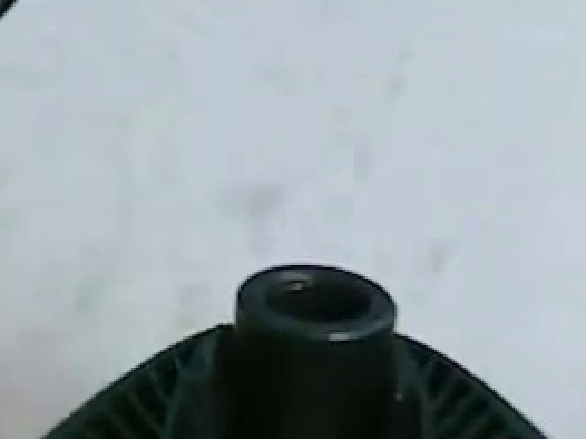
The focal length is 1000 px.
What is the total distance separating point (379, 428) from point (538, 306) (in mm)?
119

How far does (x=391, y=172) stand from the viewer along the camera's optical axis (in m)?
0.249

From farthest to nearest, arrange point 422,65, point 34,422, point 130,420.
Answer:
point 422,65
point 34,422
point 130,420

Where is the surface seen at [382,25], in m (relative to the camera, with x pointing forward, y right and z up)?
(0.281, 0.025, 0.055)

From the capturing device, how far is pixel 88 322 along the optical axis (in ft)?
0.705

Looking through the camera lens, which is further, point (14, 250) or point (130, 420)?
point (14, 250)

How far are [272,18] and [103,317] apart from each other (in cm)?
10.3

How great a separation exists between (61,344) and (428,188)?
0.096 metres

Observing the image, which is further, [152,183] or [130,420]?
[152,183]

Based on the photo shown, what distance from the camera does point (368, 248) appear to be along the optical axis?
0.236m

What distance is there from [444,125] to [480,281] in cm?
4.8

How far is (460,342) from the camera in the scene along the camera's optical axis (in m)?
0.224

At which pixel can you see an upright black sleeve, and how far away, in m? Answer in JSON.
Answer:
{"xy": [313, 437], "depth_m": 0.120}

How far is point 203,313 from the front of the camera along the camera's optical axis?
22.1 centimetres

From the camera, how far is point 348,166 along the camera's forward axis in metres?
0.249

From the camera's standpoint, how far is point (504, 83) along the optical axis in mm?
274

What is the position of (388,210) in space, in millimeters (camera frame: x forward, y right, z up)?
(242, 23, 2)

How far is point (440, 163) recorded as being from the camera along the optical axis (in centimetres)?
25.3
